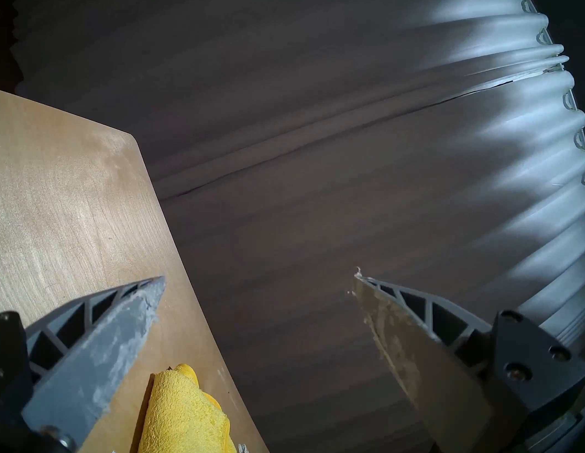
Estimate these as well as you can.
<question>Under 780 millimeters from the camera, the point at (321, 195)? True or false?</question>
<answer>False.</answer>
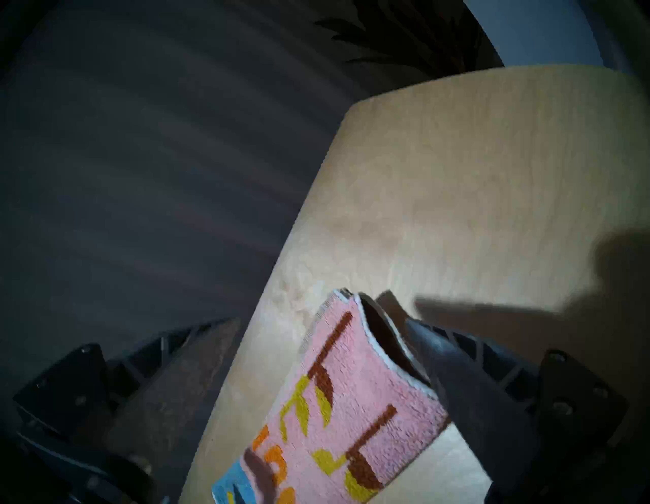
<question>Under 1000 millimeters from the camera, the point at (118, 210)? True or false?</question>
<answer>True.</answer>
